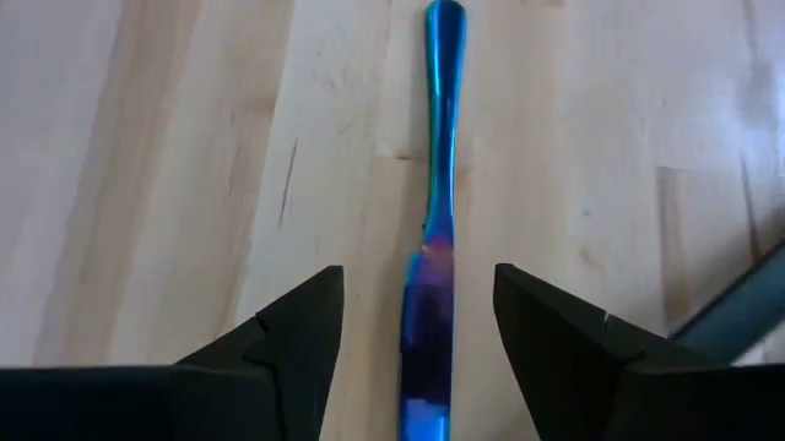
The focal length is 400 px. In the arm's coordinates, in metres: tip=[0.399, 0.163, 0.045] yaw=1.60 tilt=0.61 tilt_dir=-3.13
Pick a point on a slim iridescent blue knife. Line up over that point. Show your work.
Slim iridescent blue knife: at (432, 257)
Spot straight below the gripper: (415, 296)
Offset right in the picture ≈ 0.007 m
Offset up in the picture ≈ 0.015 m
Picture right, in the arm's axes = (cos(yaw), sin(yaw)) = (cos(1.60), sin(1.60)) = (-0.029, 1.000)
Picture up, in the arm's axes = (-sin(yaw), cos(yaw)) = (-1.000, -0.029)
Move = offset right · picture right + offset up · picture up = 0.007 · (-0.029, 1.000) + 0.015 · (-1.000, -0.029) = (-0.015, 0.007) m
New position = tip + move = (0.399, 0.163) + (-0.015, 0.007) = (0.384, 0.170) m
Length of the move = √((-0.015)² + 0.007²) = 0.017 m
Lined up already (within 0.02 m)? 0.017 < 0.02, so yes
